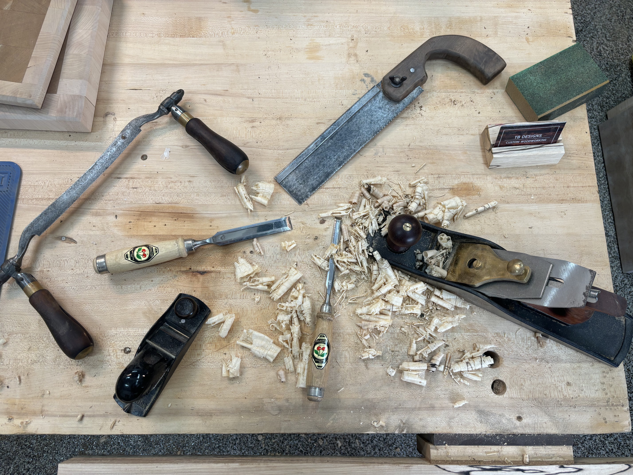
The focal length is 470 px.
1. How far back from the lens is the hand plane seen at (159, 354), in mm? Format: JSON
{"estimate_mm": 557}
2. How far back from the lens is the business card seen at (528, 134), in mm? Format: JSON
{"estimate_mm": 622}
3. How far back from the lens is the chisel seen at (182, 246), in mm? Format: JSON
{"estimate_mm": 596}
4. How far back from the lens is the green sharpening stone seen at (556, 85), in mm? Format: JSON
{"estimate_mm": 649}
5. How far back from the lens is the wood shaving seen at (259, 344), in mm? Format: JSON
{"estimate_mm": 598}
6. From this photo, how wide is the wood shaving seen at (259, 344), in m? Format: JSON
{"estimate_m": 0.029}
